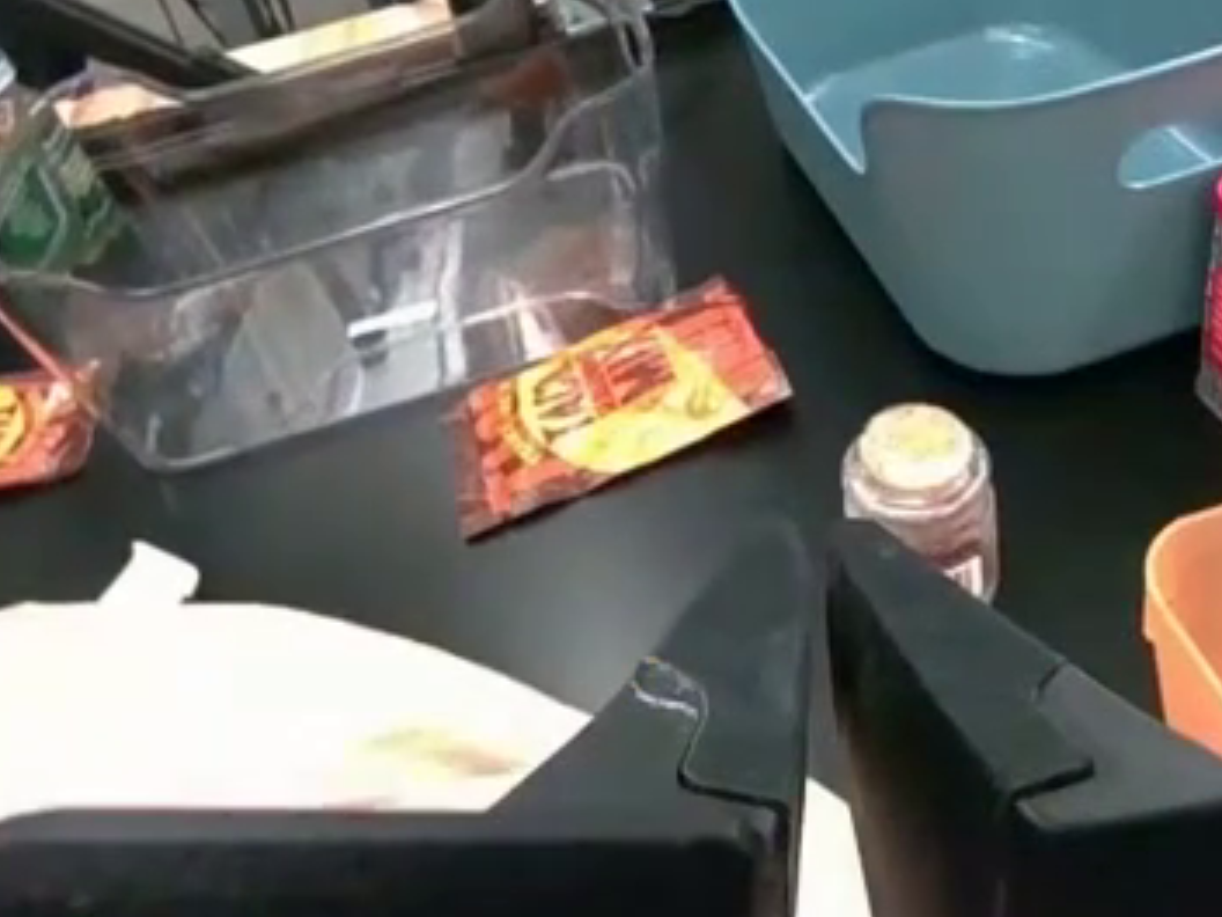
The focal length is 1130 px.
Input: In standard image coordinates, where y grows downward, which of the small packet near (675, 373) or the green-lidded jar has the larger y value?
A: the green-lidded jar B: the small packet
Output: B
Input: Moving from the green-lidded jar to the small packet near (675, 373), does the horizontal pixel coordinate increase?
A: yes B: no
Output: A
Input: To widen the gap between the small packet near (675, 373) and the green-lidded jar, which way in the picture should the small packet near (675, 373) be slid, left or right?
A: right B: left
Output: A
